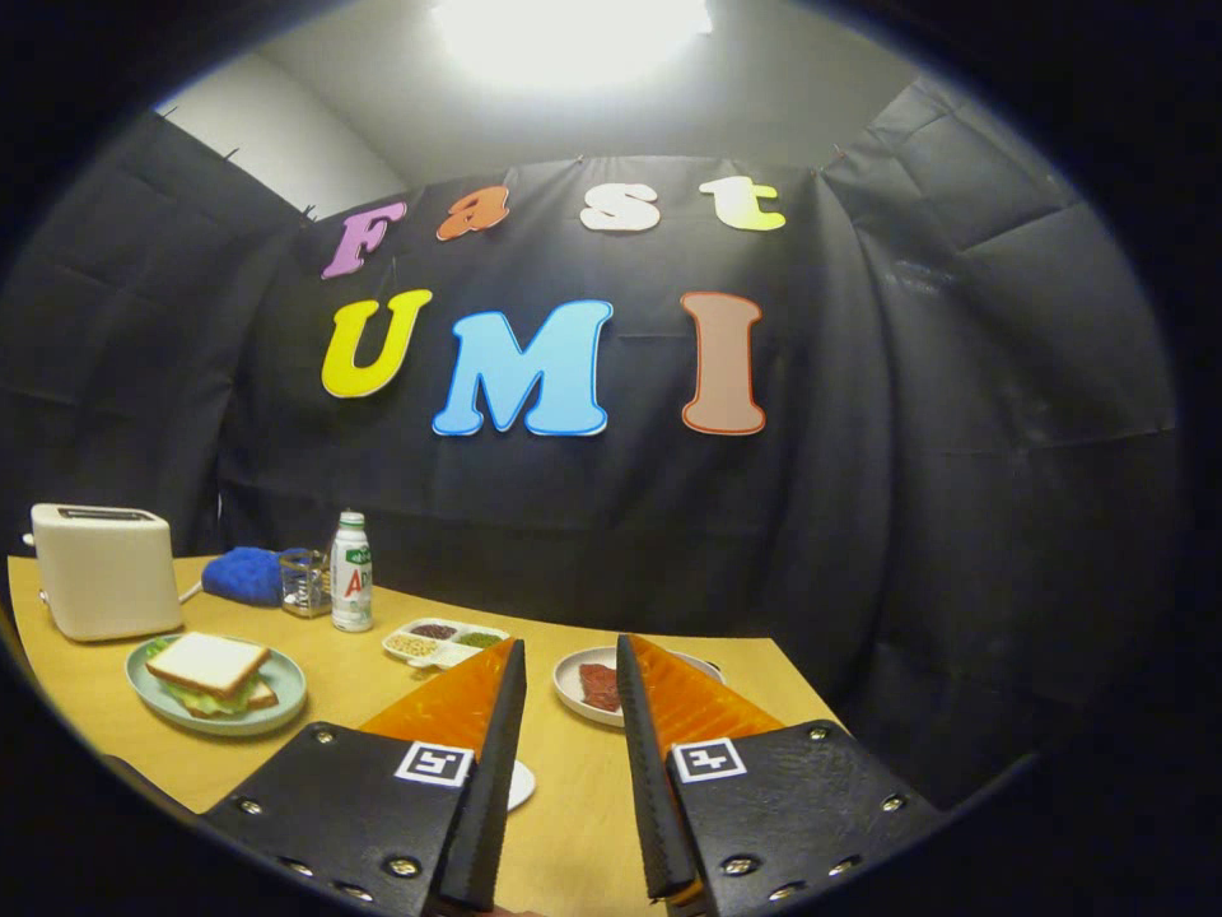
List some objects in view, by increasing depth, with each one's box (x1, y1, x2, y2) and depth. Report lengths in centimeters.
red meat slice: [579, 664, 620, 712]; 42.5 cm
white round plate: [552, 646, 726, 729]; 43.5 cm
white divided tray: [382, 618, 509, 669]; 48.0 cm
blue cloth: [201, 546, 281, 608]; 51.6 cm
white bottle: [330, 511, 373, 632]; 53.3 cm
glass cup: [277, 548, 331, 618]; 54.2 cm
colorful letter cutout: [681, 292, 765, 436]; 69.1 cm
colorful letter cutout: [699, 176, 785, 232]; 72.4 cm
colorful letter cutout: [432, 301, 614, 436]; 75.6 cm
colorful letter cutout: [579, 183, 661, 232]; 80.2 cm
colorful letter cutout: [322, 289, 432, 397]; 89.0 cm
colorful letter cutout: [435, 186, 509, 242]; 89.6 cm
colorful letter cutout: [321, 201, 406, 279]; 98.1 cm

